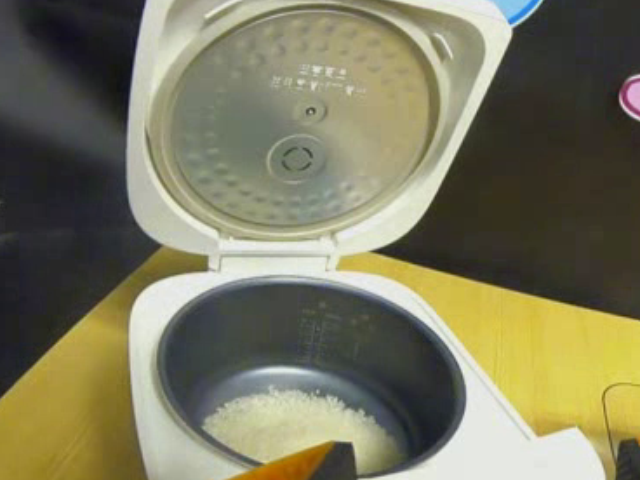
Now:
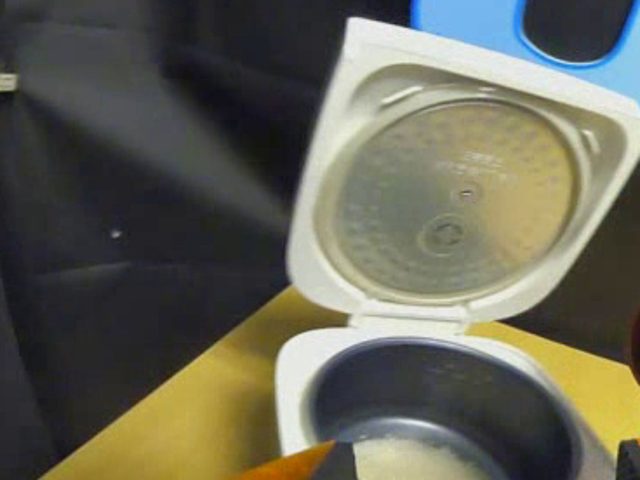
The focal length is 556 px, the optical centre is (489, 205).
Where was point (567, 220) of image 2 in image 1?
[430, 134]
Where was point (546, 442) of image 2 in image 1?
[434, 382]
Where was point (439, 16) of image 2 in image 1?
out of view
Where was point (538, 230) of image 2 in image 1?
[398, 147]
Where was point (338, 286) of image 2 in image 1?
[188, 224]
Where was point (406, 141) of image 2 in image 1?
[235, 58]
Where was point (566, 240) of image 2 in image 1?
[431, 157]
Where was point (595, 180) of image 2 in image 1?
[455, 87]
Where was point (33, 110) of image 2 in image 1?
out of view
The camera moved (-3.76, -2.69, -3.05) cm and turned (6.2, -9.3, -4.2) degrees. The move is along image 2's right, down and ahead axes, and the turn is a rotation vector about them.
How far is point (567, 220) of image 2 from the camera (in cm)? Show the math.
Match in image 1: (430, 134)
Lens distortion: too large to triangulate
Estimated depth ≈ 44.1 cm
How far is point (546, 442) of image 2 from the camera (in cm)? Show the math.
Match in image 1: (434, 382)
Lens distortion: too large to triangulate
Estimated depth ≈ 39.3 cm
